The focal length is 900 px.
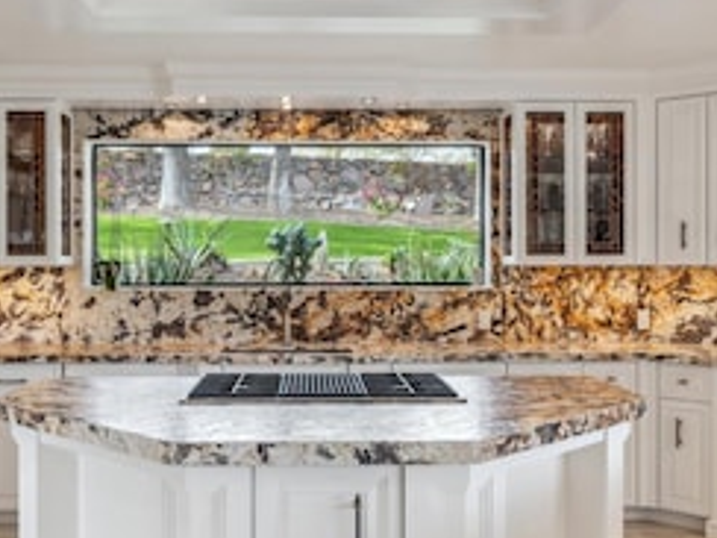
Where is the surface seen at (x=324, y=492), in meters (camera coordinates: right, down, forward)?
(-0.09, 0.57, 2.29)

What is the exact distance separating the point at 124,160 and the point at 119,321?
3.19 feet

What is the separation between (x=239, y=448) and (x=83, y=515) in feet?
3.23

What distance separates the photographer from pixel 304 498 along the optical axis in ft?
7.54

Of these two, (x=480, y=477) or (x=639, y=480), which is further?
(x=639, y=480)

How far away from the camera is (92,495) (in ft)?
9.26

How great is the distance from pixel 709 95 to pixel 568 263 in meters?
1.18

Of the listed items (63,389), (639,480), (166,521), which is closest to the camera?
(166,521)

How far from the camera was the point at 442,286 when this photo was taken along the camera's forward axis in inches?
214

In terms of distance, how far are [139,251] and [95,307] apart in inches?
17.1

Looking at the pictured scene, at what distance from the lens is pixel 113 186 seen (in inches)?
210

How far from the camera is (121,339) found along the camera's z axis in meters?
5.36

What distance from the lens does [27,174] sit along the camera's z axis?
5.05m

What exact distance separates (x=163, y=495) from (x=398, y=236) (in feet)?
10.8

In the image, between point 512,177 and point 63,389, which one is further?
point 512,177

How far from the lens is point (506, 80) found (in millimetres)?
5191

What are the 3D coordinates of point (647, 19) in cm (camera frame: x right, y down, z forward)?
(130, -113, 412)

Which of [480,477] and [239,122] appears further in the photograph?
[239,122]

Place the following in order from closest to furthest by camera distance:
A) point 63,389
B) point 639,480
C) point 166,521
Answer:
point 166,521 → point 63,389 → point 639,480

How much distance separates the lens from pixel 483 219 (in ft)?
17.9

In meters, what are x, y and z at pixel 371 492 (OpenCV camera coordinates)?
(0.03, 0.57, 2.30)

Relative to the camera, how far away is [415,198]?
5.47m

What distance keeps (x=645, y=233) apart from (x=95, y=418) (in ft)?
12.0
